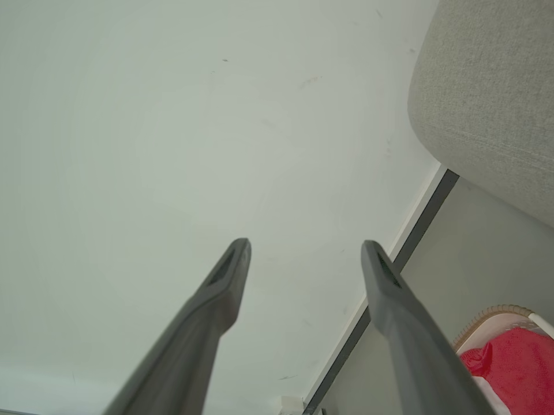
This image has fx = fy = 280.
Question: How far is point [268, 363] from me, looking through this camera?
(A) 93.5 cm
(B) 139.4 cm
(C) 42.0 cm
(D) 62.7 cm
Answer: A

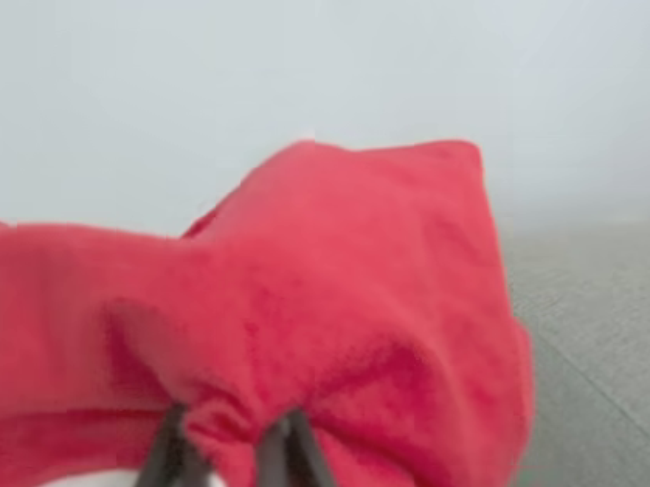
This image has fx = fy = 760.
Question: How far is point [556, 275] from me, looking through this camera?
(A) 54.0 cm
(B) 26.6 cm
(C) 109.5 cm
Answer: A

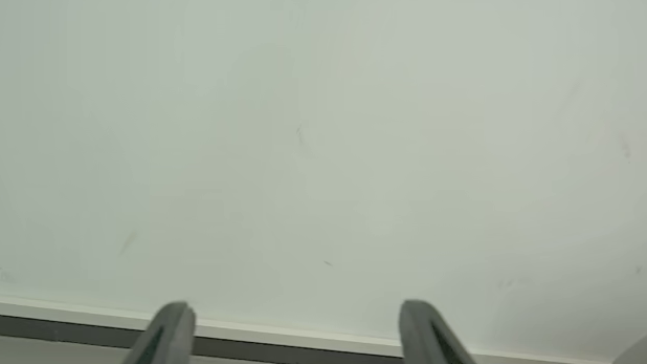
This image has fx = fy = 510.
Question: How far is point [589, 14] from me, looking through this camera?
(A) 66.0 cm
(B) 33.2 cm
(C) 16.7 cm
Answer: A

